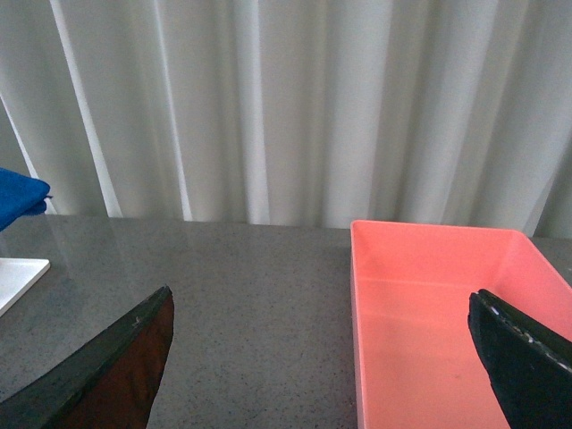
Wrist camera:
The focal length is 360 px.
Q1. Tell which is farther away: the point at (104,81) or the point at (161,145).
A1. the point at (161,145)

Q2. What is the distance between the camera and the point at (21,106)? Round it. Spell it out.
A2. sixty-six centimetres

Q3. what is distance between the point at (349,331) and the point at (21,106)
Round it. Spell it out.
A3. seventy-one centimetres

Q4. I need to know if the point at (357,159) is closer than 100 centimetres to the camera.
A4. yes

Q5. Checking: how far is the point at (389,75) from my camera right now? Round it. Spell it out.
A5. fifty-seven centimetres

Q6. Depth of the point at (62,161) from the viewer? Round it. Spell it out.
A6. seventy-three centimetres

Q7. If I'm looking through this camera, how far away is the point at (349,331)? Round it. Spell it out.
A7. forty-nine centimetres

Q8. Give me the direct distance from the point at (389,75) to the point at (161,145). Round it. Spell it out.
A8. forty-five centimetres

